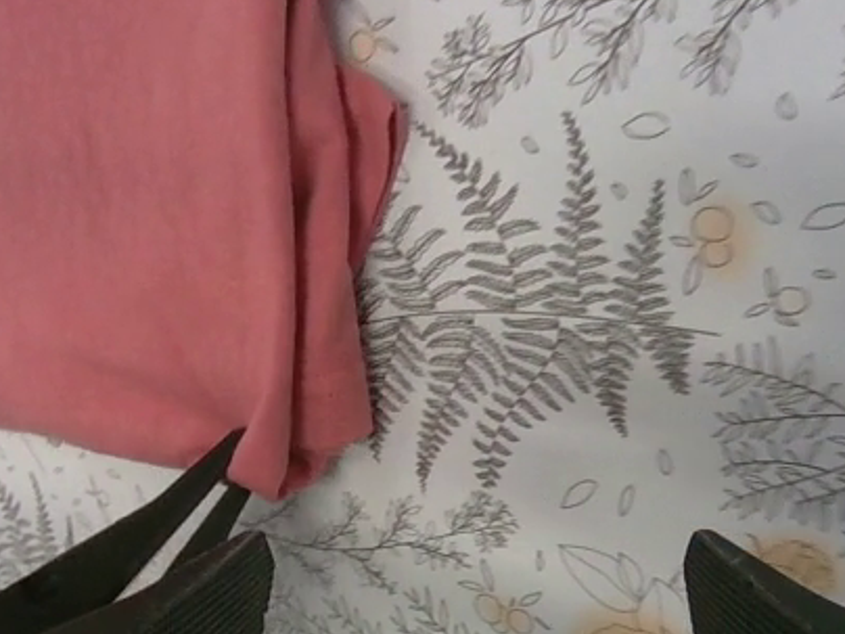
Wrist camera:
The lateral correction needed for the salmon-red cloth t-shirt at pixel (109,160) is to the left.
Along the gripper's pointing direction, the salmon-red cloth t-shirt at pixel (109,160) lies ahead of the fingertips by 5.4 inches.
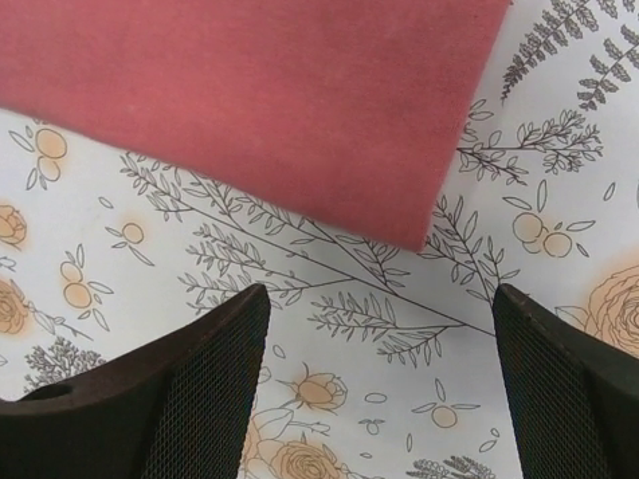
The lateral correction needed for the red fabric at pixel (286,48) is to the left.
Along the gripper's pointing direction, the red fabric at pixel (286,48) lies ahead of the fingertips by 2.1 inches.
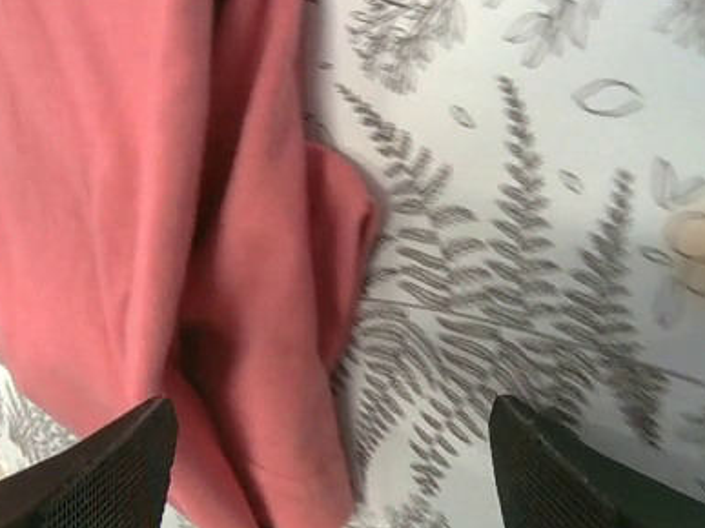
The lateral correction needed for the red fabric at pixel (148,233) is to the left.
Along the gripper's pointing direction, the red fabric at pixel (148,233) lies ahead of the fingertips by 1.8 inches.
